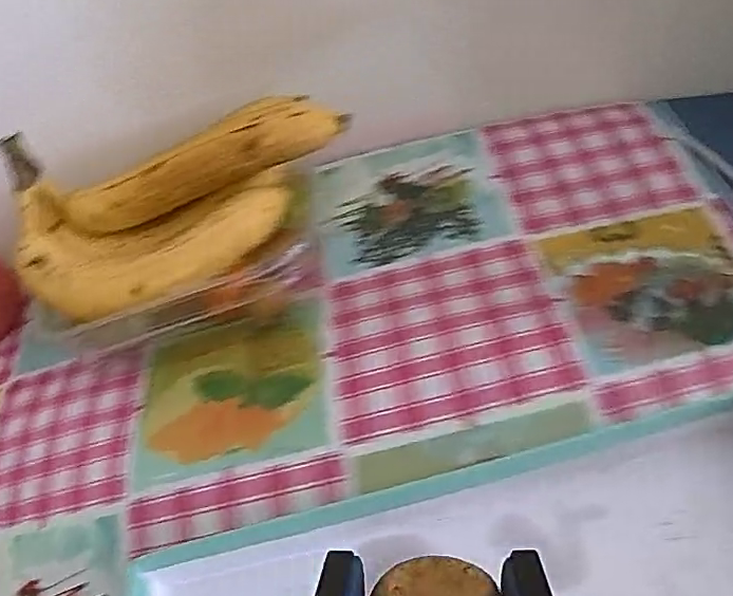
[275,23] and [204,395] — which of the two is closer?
[204,395]

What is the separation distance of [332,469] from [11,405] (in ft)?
0.84

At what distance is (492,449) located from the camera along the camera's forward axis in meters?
0.29

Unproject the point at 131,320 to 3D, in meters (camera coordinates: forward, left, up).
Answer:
(0.343, 0.130, -0.009)

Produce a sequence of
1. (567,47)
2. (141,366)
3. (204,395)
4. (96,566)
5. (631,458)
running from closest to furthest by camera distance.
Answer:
1. (631,458)
2. (96,566)
3. (204,395)
4. (141,366)
5. (567,47)

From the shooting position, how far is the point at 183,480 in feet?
1.05

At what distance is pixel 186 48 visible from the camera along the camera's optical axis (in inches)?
16.52

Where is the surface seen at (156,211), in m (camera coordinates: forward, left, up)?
(0.377, 0.127, 0.055)

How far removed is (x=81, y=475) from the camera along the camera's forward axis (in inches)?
13.41

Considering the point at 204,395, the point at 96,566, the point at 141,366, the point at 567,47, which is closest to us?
the point at 96,566

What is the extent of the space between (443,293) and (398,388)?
0.234 ft

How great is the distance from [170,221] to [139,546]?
193 millimetres

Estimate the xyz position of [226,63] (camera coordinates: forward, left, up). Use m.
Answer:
(0.431, 0.100, 0.167)

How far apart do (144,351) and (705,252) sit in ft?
1.16

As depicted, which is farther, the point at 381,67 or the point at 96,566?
the point at 381,67

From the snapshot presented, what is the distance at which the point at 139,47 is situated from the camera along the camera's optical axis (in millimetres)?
414

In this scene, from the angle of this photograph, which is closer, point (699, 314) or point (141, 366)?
point (699, 314)

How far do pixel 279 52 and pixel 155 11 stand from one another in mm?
92

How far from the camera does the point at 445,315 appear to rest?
0.35 meters

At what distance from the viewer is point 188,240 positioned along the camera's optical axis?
35.5cm

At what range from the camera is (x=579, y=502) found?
0.859ft

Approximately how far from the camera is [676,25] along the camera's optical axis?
423 mm

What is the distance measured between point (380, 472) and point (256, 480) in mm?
64
